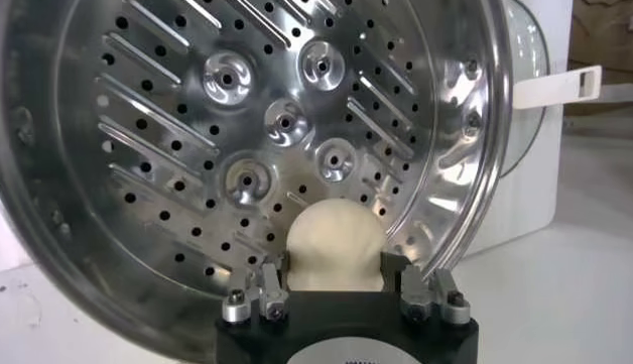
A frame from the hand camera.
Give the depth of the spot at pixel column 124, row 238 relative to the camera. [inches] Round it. 9 inches.
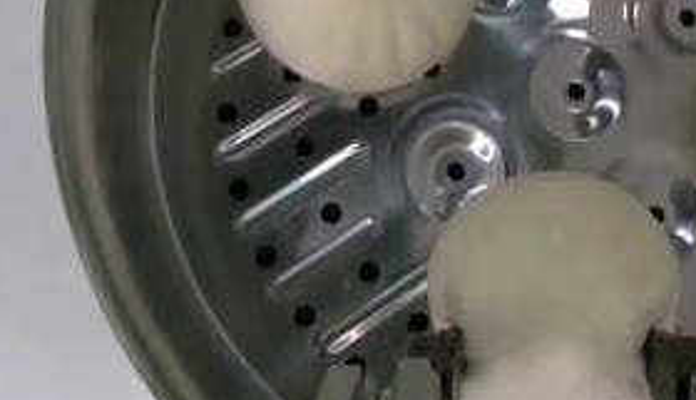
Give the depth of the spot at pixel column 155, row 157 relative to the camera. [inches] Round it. 10 inches.
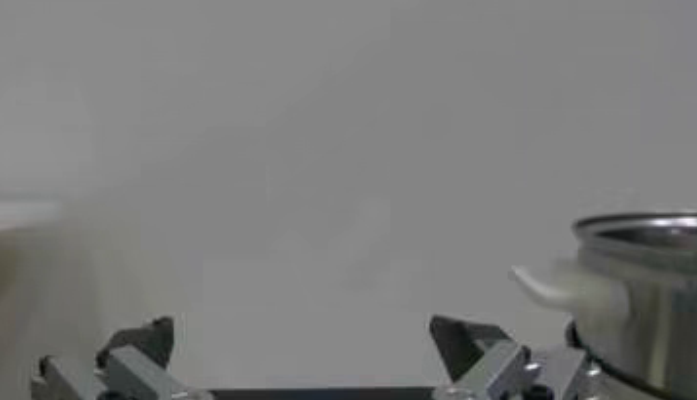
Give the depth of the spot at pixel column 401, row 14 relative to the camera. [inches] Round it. 26 inches.
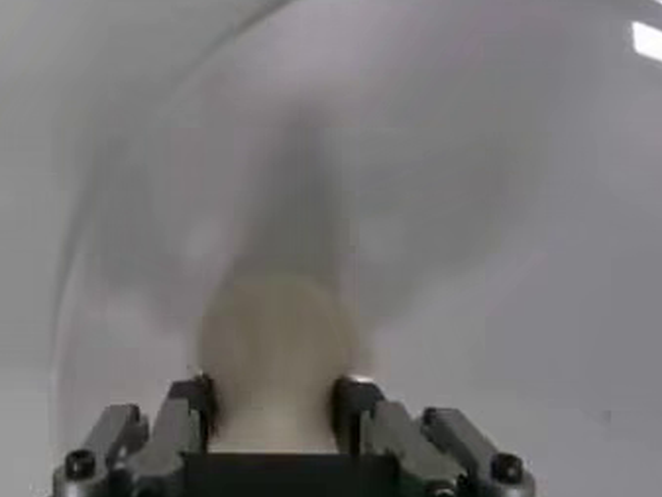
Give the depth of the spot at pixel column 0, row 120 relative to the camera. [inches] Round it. 10 inches.
